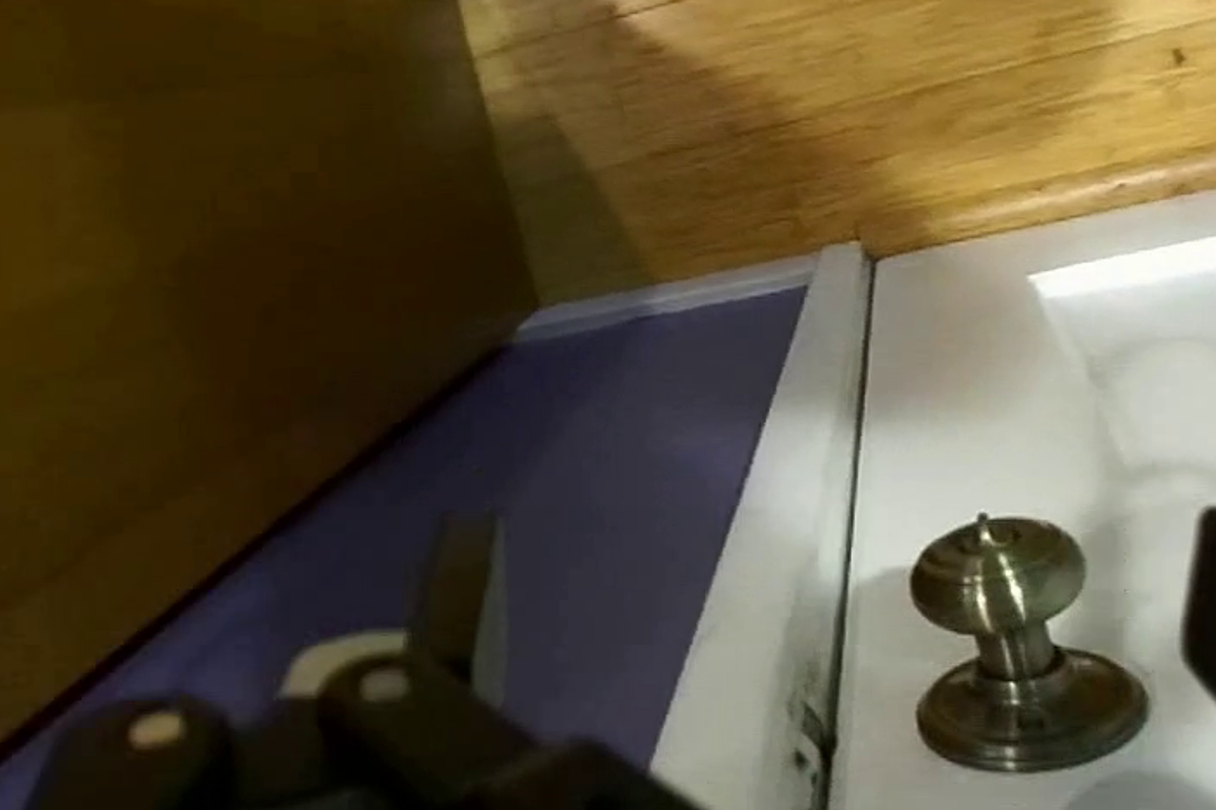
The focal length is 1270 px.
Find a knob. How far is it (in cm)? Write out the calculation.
Pixel: (1039, 706)
Edges: (952, 533), (1056, 766)
Size in pixels = √((1056 − 952)² + (766 − 533)²) = 255 px
Actual size ≈ 7.2 cm
Depth = focal length × actual size / size in pixels = 1270 × 7.2 / 255 = 35.9 cm
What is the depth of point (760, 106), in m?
1.276
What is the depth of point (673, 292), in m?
1.268
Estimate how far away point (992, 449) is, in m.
0.641
